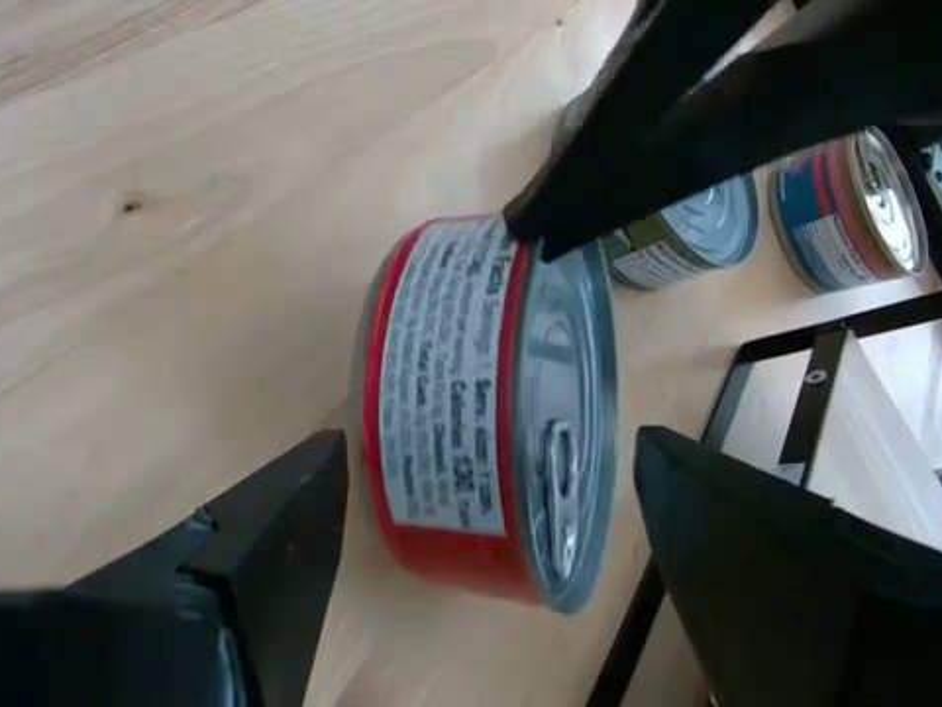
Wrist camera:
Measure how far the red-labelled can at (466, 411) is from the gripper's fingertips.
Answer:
1.1 cm
